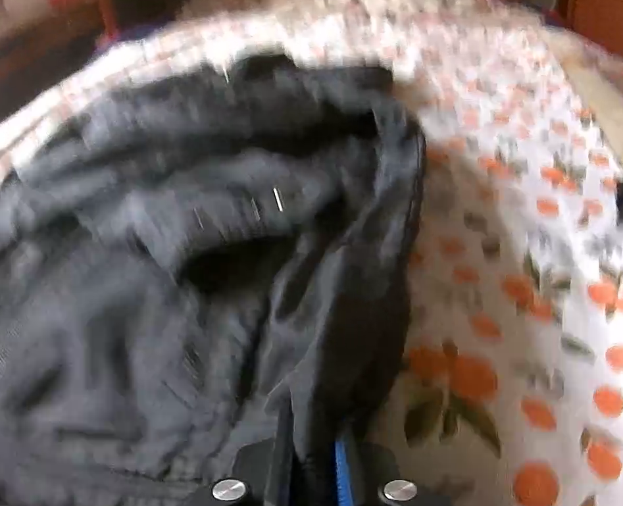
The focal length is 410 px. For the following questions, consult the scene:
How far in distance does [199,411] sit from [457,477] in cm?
11.1

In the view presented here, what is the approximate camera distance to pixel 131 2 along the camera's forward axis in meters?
1.185

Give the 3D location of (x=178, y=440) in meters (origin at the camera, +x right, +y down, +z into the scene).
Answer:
(-0.056, 0.076, 0.149)

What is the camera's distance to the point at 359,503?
68mm

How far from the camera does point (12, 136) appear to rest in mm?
556

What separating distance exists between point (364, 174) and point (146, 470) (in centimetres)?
24.9

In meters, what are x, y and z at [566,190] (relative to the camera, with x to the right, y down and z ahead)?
(0.231, -0.065, 0.317)

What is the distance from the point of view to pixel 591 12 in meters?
0.946

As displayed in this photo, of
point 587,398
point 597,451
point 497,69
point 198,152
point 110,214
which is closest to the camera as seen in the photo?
point 597,451

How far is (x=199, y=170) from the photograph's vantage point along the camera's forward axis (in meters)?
0.320

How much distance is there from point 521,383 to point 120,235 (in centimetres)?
26.7

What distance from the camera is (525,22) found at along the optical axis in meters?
1.058

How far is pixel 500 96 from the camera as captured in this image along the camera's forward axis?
0.495 metres

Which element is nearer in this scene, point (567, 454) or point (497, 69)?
point (567, 454)

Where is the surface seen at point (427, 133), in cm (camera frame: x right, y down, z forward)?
(12.1, -12.8, 40.2)

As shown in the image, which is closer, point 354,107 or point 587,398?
point 587,398

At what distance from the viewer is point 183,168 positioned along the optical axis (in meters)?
0.329

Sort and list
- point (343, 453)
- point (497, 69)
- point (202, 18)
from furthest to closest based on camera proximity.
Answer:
1. point (202, 18)
2. point (497, 69)
3. point (343, 453)

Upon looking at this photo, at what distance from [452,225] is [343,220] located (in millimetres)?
92

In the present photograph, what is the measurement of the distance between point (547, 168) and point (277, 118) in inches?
10.34

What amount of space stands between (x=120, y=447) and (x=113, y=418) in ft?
0.056

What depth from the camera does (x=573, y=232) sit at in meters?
0.272

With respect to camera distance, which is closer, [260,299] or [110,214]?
[260,299]
